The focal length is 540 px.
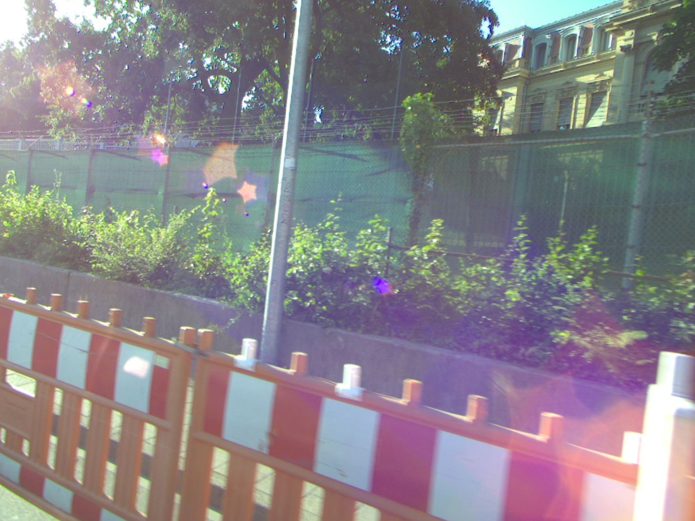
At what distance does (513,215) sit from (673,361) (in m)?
2.58

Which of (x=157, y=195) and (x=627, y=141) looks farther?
(x=157, y=195)

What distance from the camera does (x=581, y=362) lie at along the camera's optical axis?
442 cm

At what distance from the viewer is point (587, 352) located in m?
4.28

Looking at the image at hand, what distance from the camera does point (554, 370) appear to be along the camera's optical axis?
4397 mm

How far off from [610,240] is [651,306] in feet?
4.30

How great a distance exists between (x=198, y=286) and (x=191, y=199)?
3070 millimetres

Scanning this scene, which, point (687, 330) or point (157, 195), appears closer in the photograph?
point (687, 330)

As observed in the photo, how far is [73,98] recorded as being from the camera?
26.8 meters

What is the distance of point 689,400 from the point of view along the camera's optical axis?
13.1 ft

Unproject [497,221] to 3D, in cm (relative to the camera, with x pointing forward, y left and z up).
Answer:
(646, -171, 43)

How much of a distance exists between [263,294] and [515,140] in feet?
11.1

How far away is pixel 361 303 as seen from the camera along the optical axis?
16.3 ft

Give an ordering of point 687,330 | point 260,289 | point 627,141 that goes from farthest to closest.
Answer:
1. point 627,141
2. point 260,289
3. point 687,330

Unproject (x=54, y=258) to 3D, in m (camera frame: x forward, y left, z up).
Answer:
(7.15, 4.10, 0.03)

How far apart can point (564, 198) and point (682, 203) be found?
3.42ft

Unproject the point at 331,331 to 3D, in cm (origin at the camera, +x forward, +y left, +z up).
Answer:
(500, 16, -63)

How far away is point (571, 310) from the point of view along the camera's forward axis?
180 inches

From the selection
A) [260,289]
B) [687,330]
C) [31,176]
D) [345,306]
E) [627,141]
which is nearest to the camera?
[687,330]

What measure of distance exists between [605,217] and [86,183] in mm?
9327

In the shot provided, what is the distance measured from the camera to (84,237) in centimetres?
746

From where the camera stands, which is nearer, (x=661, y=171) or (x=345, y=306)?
(x=345, y=306)

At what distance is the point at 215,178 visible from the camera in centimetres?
880
